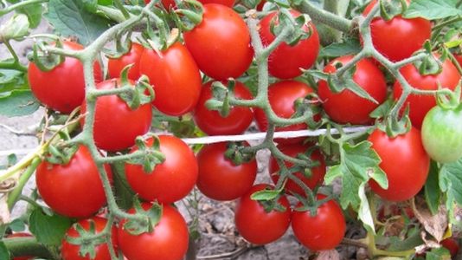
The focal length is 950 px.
Input: How far from the camera would you say the green unripe tomato located at (447, 133) is?
Output: 23.2 inches
Input: So how far away from us is the spot at (166, 63) in this picture?
Output: 24.0 inches
Input: Camera distance of the spot at (80, 22)?
Output: 27.1 inches
Input: What distance is the spot at (218, 81) from the camera at?
Output: 25.5 inches
